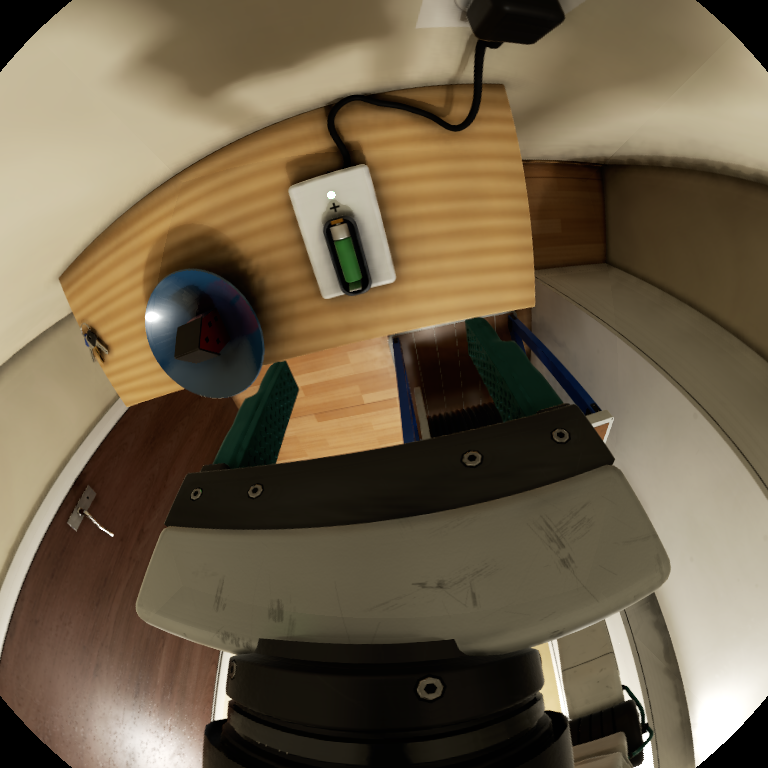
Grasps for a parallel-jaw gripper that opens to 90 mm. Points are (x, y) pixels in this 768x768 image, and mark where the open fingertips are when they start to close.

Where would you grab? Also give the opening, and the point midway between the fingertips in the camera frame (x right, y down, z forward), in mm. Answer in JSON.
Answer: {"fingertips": [[296, 245], [393, 218]], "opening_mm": 90, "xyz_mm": [-35, -134, 236]}

